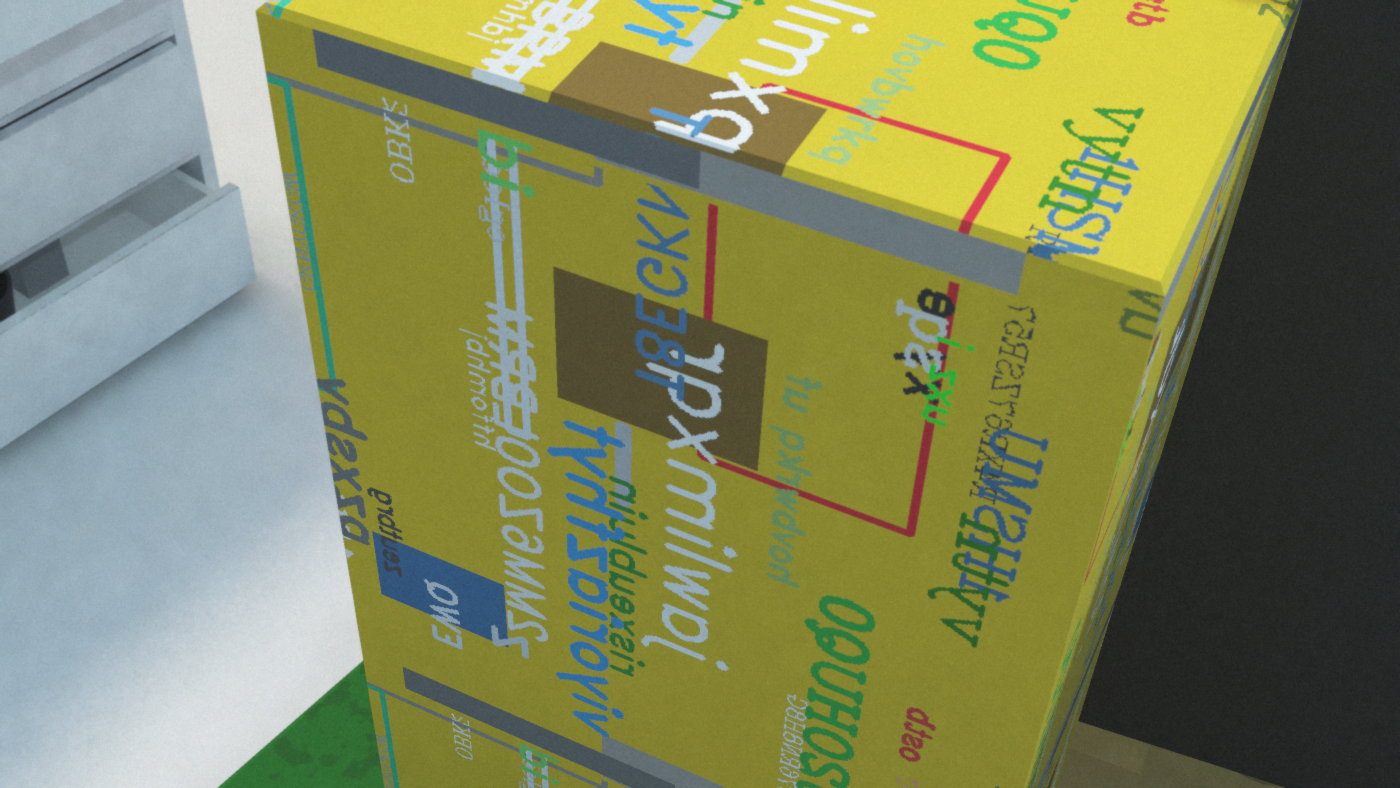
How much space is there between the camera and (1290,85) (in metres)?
0.218

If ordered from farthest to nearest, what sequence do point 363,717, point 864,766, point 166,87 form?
point 166,87 > point 363,717 > point 864,766

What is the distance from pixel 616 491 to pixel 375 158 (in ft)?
0.151

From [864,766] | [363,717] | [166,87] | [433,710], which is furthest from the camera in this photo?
[166,87]

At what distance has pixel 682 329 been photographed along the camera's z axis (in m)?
0.176

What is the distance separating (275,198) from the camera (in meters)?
1.684

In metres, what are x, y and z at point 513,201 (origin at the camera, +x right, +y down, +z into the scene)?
(-0.019, -0.019, 0.175)

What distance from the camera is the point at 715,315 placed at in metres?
0.172

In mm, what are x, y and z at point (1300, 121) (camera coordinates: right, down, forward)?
(76, -35, 221)

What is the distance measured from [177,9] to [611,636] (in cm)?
133.3

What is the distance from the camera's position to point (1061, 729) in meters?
0.238

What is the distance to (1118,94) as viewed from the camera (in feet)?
0.549

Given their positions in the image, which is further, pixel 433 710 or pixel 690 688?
pixel 433 710

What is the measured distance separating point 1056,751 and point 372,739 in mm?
124

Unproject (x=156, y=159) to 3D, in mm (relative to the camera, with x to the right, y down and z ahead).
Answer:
(-460, -198, 1473)

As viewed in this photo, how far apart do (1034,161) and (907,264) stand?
0.015m

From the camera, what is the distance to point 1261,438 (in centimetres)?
25.7

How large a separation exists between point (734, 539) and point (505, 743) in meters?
0.069

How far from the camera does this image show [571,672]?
226mm

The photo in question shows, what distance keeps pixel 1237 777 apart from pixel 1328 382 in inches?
3.62

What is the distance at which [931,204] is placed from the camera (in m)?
0.154

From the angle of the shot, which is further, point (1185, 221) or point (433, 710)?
point (433, 710)

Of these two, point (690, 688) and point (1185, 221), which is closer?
point (1185, 221)
